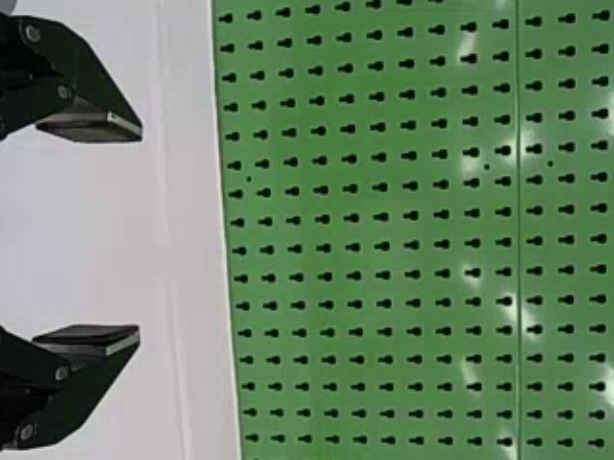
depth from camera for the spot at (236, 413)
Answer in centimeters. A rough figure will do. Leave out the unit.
74
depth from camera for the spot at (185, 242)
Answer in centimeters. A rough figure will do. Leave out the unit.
58
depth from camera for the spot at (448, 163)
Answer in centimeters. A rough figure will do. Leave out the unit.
67
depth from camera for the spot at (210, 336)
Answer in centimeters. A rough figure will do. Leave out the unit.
65
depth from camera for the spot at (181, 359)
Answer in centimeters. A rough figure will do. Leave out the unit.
55
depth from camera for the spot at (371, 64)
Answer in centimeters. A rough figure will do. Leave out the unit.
68
